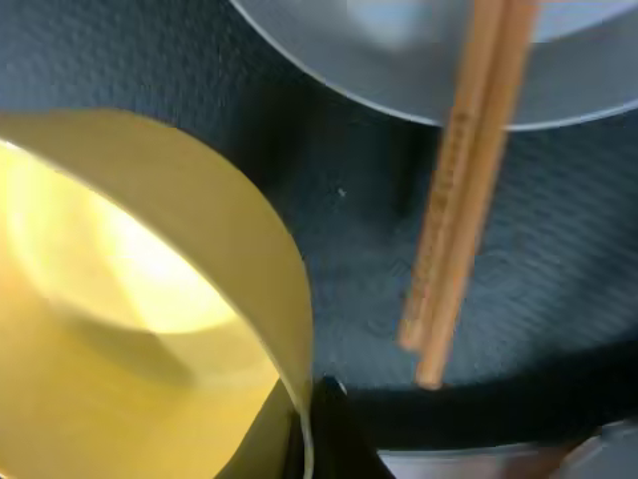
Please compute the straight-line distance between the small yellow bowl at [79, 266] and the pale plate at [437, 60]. 12.2 cm
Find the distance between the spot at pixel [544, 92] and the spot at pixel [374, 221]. 6.1 cm
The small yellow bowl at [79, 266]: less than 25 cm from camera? yes
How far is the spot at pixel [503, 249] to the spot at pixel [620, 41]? 6.5 cm
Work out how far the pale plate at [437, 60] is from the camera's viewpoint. 12.0 cm
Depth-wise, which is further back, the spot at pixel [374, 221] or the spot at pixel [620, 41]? the spot at pixel [374, 221]
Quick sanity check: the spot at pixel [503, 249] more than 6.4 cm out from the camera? yes
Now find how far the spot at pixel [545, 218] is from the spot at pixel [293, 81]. 8.9 cm
